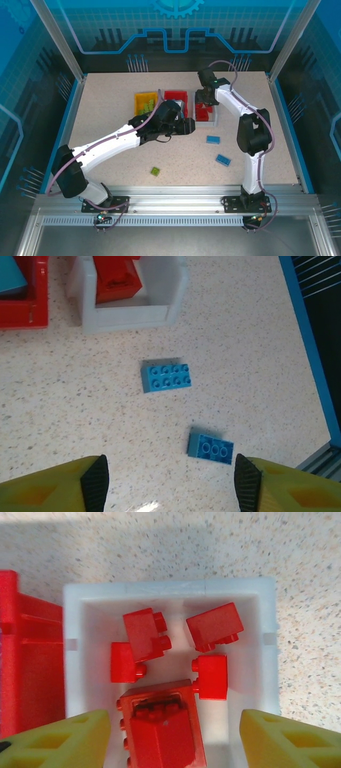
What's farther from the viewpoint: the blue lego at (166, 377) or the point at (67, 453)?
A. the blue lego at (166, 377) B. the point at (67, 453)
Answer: A. the blue lego at (166, 377)
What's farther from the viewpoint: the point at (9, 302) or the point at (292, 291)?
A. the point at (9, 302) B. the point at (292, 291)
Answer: B. the point at (292, 291)
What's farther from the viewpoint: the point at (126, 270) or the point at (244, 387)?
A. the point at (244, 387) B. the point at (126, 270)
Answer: A. the point at (244, 387)
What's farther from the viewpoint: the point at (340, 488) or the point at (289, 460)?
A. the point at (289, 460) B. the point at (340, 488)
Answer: A. the point at (289, 460)
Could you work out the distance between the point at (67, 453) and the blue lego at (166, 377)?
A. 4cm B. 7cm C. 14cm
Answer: C. 14cm
